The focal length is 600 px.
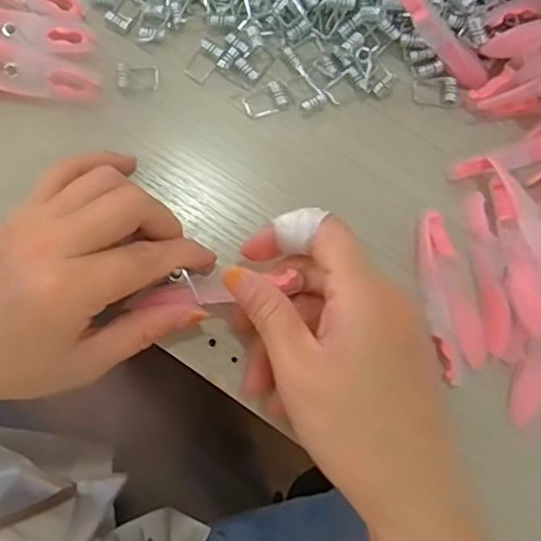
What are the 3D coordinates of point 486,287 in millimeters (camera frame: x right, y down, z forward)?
(104, 7, 312)

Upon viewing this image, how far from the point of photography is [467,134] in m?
0.326

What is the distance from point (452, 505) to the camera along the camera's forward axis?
0.242 m

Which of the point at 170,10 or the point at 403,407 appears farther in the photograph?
the point at 170,10

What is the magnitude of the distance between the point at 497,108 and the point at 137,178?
7.70 inches

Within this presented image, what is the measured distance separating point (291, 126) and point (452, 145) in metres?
0.084

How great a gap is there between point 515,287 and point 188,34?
212 mm

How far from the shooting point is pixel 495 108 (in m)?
0.328

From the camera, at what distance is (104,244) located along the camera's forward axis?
9.86 inches

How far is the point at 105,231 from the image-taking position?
0.249 meters

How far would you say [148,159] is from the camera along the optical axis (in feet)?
0.994

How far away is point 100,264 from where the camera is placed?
0.241 m

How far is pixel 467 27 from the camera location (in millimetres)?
312

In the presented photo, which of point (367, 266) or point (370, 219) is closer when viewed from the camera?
point (367, 266)

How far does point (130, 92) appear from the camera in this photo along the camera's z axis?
0.298m

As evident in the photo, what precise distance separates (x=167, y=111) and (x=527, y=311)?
20.2cm

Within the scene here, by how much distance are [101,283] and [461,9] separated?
0.753 feet

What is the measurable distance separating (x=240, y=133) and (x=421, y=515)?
191mm

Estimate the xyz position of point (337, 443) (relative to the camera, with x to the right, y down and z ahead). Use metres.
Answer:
(0.024, 0.063, 0.236)

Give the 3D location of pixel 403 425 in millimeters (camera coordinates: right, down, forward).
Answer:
(47, 56, 234)
